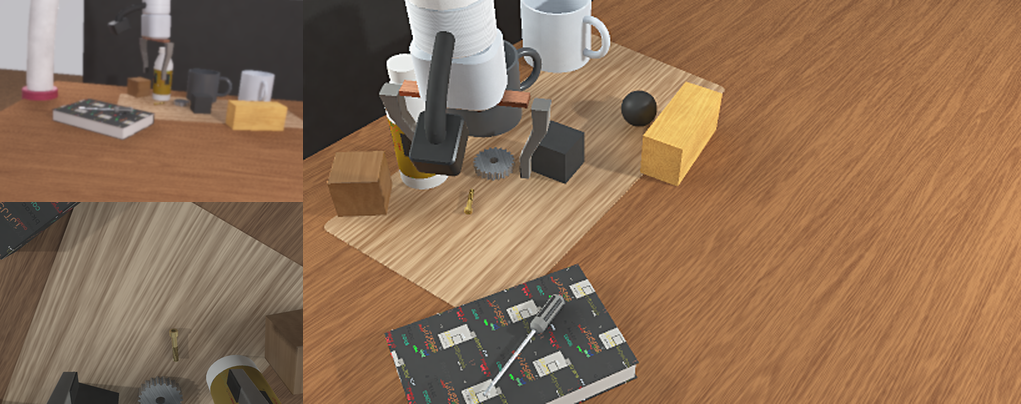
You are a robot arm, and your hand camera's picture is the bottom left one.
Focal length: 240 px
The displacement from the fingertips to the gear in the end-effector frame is 1.3 cm to the right, 7.8 cm down and 7.6 cm forward.
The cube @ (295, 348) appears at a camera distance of 17.2 cm.
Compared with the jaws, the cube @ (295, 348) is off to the right.
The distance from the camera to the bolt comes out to 21.5 cm.
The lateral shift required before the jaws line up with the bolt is 2.5 cm to the right.
